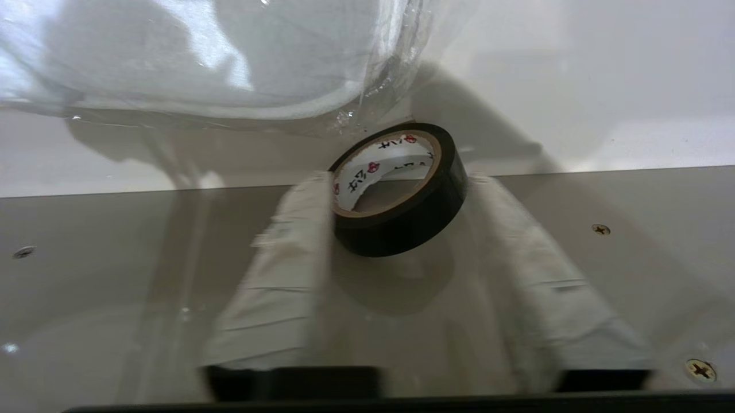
which is nearer, point [693, 357] or point [577, 239]
Answer: point [693, 357]
From where the camera stands, is point [510, 42] or the black tape roll at [396, 186] closer?
Answer: point [510, 42]
Say which is more distant from the camera: point [515, 142] or point [388, 257].
Answer: point [515, 142]
